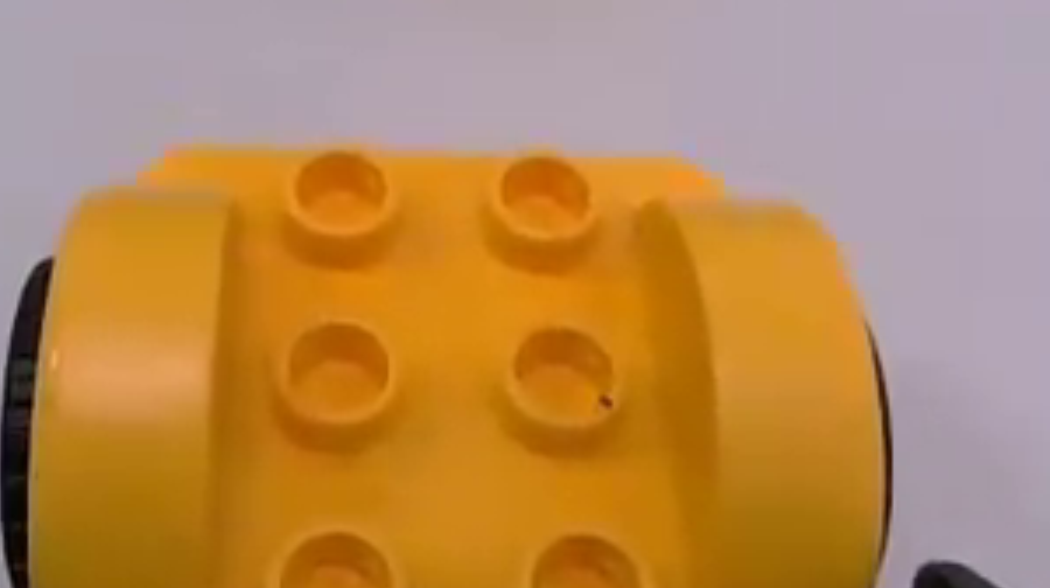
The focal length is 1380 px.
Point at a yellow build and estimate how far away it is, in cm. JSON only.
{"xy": [463, 477], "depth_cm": 8.9}
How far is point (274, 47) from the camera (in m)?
0.152
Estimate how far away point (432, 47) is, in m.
0.153
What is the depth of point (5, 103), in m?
0.145
